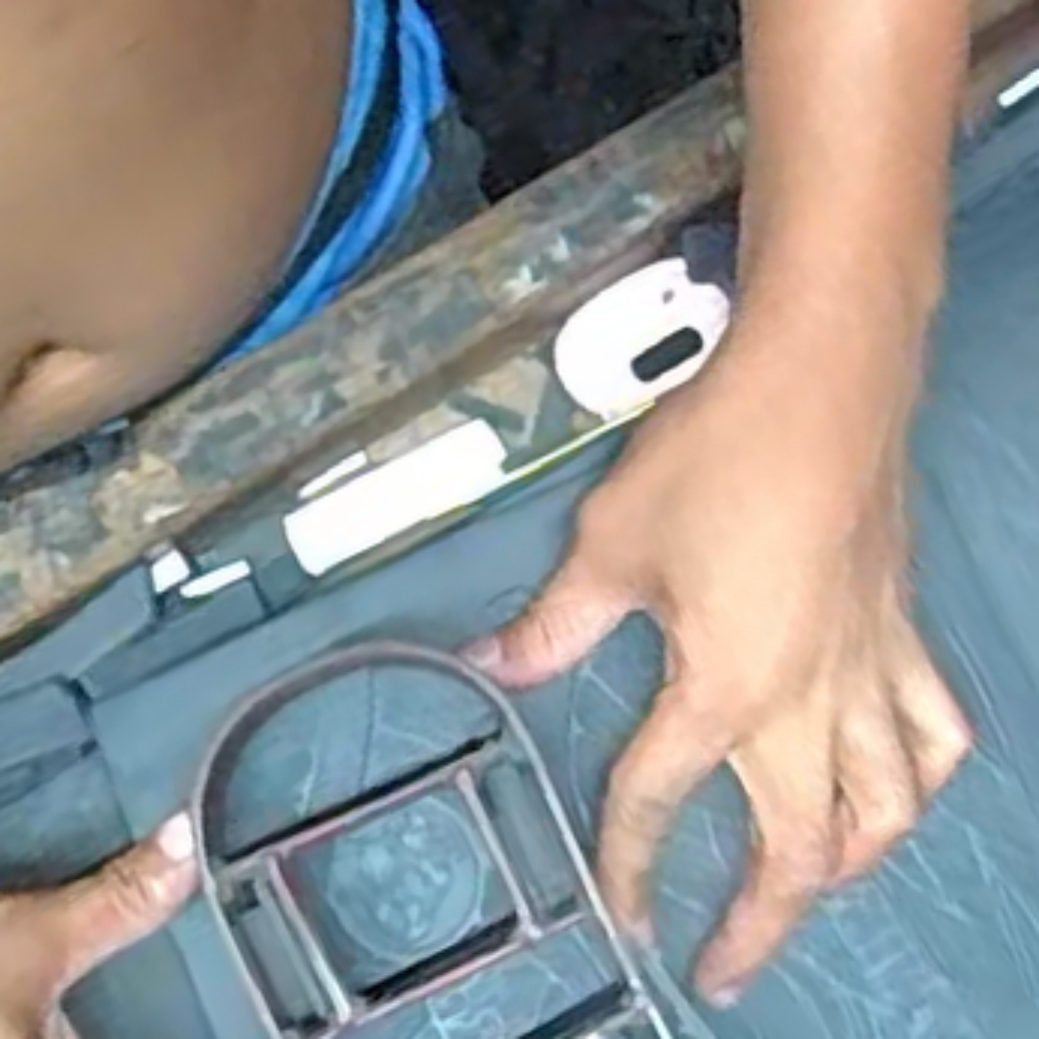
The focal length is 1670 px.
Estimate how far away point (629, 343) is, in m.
0.54
